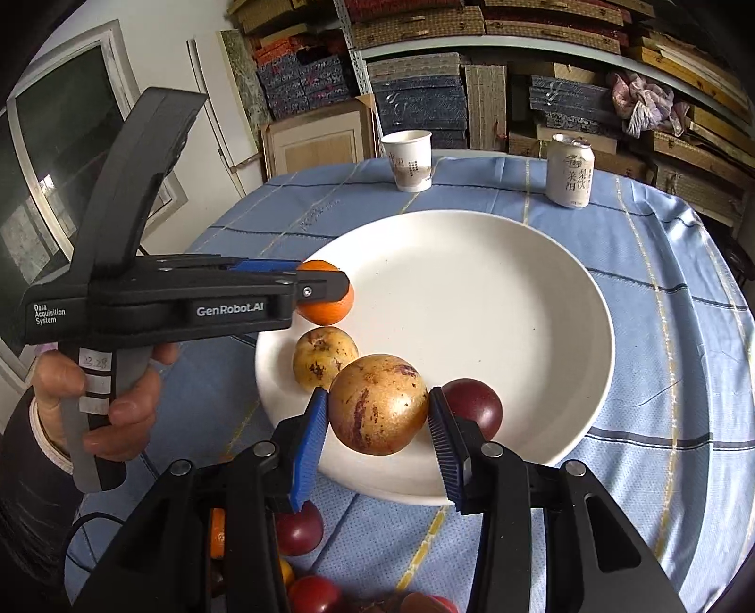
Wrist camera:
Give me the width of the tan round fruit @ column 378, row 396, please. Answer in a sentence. Edge to edge, the tan round fruit @ column 378, row 396 spans 4.1 centimetres.
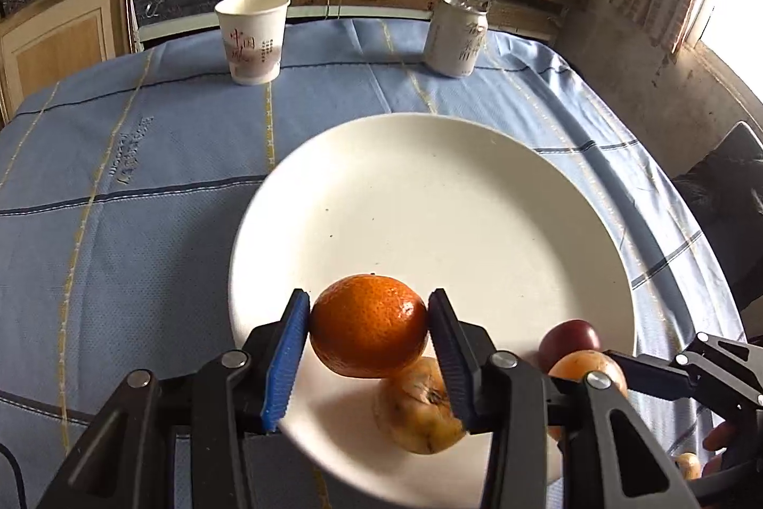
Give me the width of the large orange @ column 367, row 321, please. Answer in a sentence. Edge to edge, the large orange @ column 367, row 321 spans 4.2 centimetres.
